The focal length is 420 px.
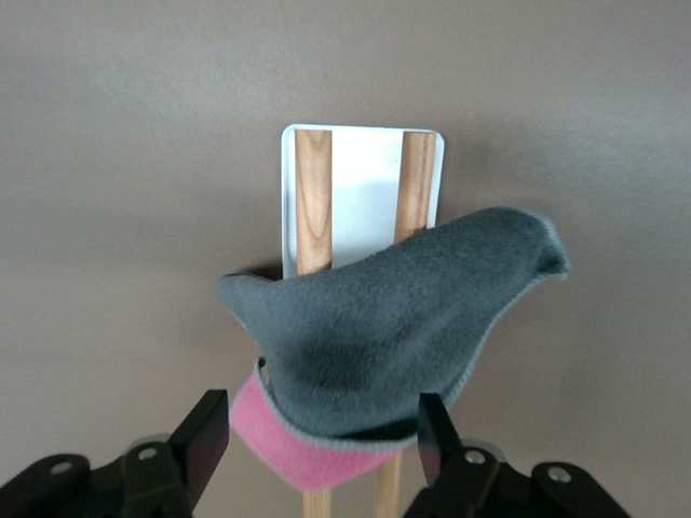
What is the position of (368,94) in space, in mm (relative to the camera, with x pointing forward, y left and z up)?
(269, -13, 109)

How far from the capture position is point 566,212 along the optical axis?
0.290 metres

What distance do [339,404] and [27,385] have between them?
31.7 cm

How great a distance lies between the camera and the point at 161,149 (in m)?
0.284

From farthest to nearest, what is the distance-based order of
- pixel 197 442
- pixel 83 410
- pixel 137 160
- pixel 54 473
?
1. pixel 83 410
2. pixel 137 160
3. pixel 197 442
4. pixel 54 473

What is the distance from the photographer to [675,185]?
28.1cm

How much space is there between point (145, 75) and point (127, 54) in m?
0.015

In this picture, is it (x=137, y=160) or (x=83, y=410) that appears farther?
(x=83, y=410)

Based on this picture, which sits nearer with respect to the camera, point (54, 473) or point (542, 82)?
point (54, 473)

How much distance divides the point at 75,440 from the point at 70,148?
25.5 cm

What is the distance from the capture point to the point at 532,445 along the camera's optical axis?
0.354 metres

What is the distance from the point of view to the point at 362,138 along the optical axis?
0.274 meters

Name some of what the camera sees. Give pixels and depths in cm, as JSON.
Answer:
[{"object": "dark grey cloth", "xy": [393, 324], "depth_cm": 18.0}, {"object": "white tray", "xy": [361, 183], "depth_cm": 28.4}]

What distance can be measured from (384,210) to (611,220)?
159mm

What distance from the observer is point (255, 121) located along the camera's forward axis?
277mm

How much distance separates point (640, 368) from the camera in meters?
0.327

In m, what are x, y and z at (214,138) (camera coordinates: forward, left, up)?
(0.281, 0.091, 0.084)

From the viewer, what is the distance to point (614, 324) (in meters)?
0.316
